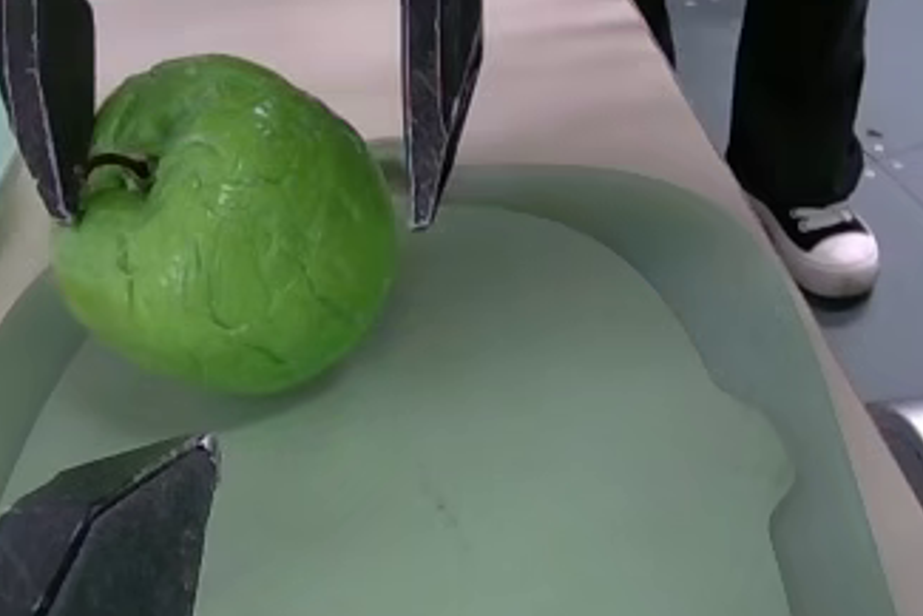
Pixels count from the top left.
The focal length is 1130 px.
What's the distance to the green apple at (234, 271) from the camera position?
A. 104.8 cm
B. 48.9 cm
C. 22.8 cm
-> C. 22.8 cm
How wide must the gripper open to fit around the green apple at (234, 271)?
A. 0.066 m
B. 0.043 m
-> A. 0.066 m
